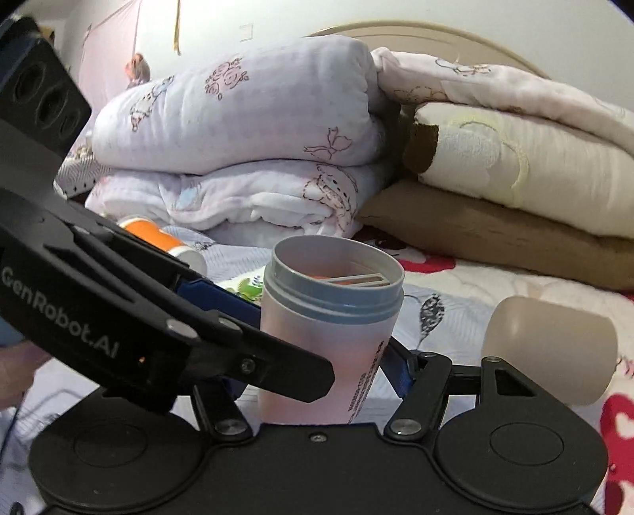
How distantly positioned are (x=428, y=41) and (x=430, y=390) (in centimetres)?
94.5

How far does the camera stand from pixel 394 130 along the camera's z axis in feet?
1.81

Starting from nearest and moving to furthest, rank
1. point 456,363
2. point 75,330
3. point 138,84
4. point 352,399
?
point 75,330 < point 352,399 < point 456,363 < point 138,84

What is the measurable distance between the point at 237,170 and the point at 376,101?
0.913 feet

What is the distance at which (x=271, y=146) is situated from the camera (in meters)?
0.40

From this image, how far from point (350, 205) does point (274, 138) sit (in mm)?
151

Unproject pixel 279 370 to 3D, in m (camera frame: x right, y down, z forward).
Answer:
(-0.012, 0.031, 0.092)

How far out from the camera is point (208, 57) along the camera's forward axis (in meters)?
1.00

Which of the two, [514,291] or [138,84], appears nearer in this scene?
[514,291]

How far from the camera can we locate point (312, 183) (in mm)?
400

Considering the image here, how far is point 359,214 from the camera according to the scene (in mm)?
456

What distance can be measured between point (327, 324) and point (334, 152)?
0.38m

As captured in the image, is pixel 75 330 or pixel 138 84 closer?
pixel 75 330

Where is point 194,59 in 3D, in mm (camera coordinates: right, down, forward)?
(-578, -1021, 1027)

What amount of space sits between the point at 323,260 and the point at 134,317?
94 millimetres

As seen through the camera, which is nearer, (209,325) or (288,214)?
(209,325)

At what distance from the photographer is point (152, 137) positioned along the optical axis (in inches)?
17.10

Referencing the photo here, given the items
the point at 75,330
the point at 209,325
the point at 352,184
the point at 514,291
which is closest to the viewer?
the point at 75,330

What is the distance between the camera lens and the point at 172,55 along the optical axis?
105.3 centimetres

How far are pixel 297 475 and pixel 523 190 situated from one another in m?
0.47

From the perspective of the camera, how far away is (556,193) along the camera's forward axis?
12.85 inches

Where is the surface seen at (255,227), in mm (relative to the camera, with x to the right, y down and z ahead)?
(-94, -74, 441)

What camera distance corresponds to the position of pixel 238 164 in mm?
450
